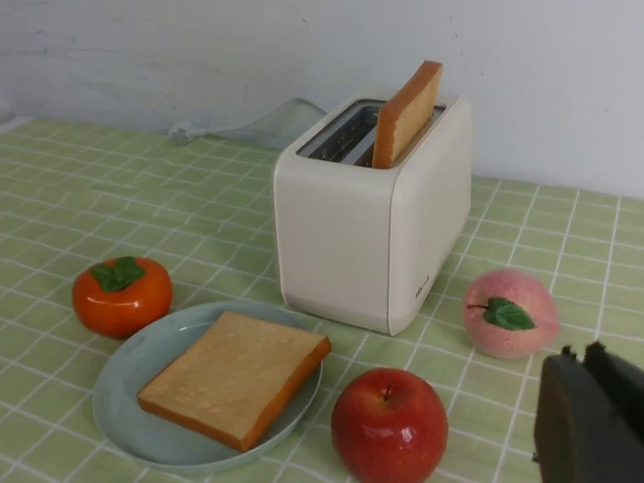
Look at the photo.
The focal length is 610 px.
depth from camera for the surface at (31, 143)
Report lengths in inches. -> 41.0in.
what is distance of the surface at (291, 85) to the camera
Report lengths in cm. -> 89.0cm.
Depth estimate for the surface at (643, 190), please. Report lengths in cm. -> 74.5cm.
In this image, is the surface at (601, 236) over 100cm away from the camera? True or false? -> False.
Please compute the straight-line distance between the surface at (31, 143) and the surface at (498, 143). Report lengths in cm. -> 76.0cm.
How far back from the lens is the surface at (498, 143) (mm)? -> 797mm.
